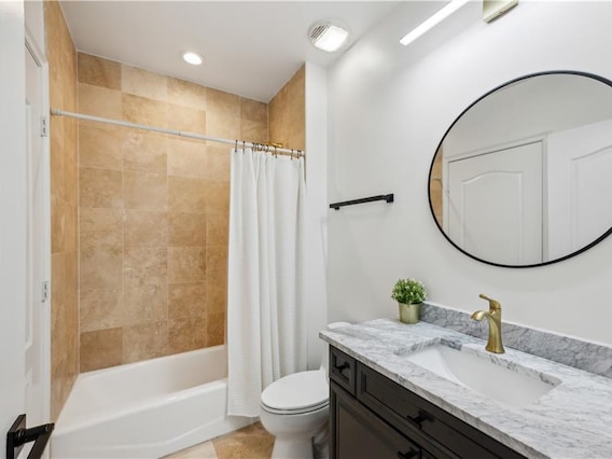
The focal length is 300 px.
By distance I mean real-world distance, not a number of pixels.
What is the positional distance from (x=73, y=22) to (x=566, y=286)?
2.91 metres

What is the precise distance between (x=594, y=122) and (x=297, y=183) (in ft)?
5.29

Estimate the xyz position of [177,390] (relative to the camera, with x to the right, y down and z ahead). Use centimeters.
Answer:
(-100, 126, 237)

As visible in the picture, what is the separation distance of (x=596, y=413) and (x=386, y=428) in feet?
1.91

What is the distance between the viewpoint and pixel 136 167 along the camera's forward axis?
2.35m

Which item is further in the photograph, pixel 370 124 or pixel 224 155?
pixel 224 155

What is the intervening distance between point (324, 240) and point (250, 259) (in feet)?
1.89

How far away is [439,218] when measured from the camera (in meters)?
1.40

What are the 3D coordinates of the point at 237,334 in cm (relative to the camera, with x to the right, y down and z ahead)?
(-44, 69, 197)

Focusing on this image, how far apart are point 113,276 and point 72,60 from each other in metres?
1.51

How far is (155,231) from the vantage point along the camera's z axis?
2412 mm

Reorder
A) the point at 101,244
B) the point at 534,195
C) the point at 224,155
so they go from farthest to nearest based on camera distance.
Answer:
the point at 224,155
the point at 101,244
the point at 534,195

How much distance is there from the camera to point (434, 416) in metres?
0.82

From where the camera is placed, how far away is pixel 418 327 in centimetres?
138

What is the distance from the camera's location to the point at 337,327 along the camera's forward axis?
1.61 metres

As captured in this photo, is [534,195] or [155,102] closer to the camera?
[534,195]

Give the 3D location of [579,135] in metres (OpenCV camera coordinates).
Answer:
(0.93, -0.32, 0.96)

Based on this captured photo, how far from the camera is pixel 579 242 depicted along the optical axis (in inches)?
37.6

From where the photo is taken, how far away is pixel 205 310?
260 cm

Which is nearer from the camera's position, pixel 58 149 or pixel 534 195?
pixel 534 195

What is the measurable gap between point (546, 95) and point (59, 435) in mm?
2656

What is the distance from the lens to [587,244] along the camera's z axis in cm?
93

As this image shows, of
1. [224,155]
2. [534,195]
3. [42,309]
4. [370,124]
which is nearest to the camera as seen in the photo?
[534,195]
